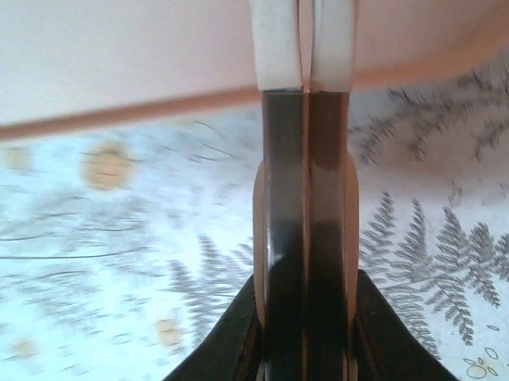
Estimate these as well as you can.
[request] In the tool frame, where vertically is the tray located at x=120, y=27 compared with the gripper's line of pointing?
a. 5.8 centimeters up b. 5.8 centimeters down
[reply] a.
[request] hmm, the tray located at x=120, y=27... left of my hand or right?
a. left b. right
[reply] a.
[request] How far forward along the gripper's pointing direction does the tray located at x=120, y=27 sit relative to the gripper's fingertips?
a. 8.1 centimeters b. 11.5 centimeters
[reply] a.
